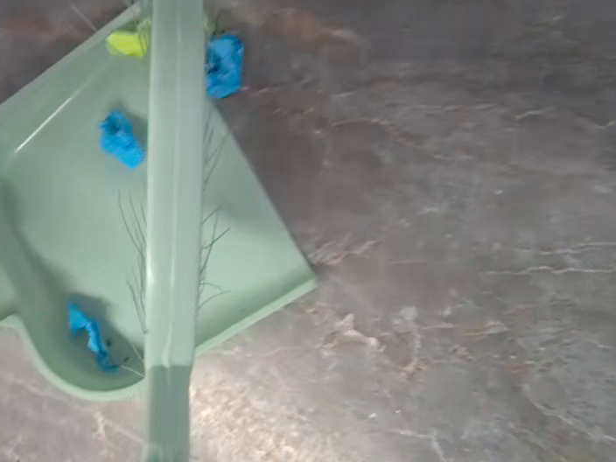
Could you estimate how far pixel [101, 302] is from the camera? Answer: Its depth is about 286 millimetres.
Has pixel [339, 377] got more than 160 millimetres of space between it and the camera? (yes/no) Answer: Yes
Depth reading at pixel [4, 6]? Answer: Looks like 284 millimetres.
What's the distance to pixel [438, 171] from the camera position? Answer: It's 267 millimetres away.
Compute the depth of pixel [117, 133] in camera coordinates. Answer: I'd estimate 274 millimetres.
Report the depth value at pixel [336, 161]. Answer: Depth: 271 millimetres.
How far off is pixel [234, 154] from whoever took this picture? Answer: Maybe 275 millimetres.
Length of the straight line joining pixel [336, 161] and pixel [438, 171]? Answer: roughly 41 millimetres
